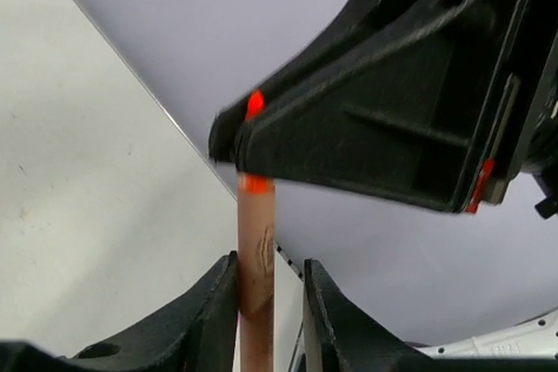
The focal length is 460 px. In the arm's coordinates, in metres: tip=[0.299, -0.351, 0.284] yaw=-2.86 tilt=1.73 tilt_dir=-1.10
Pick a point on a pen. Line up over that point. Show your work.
Pen: pixel (256, 304)
Going straight down, the gripper lands: below the image
Offset right in the image ≈ -0.006 m
Offset up in the image ≈ -0.019 m (measured parallel to the ground, though from here the point appears above the landing spot)
Image right, in the arm's axes = (cos(yaw), sin(yaw)) = (cos(-2.86), sin(-2.86)) = (-0.961, -0.278)
Image up, in the arm's axes = (-sin(yaw), cos(yaw)) = (0.278, -0.961)
Move = offset right · image right + offset up · image up = -0.006 · (-0.961, -0.278) + (-0.019) · (0.278, -0.961) = (0.000, 0.020) m
Goal = tip + move = (0.299, -0.351) + (0.000, 0.020) = (0.299, -0.331) m
Distance to move = √(0.000² + 0.020²) = 0.02000 m
Lined up before moving (within 0.02 m)? 0.02000 ≥ 0.02, so no
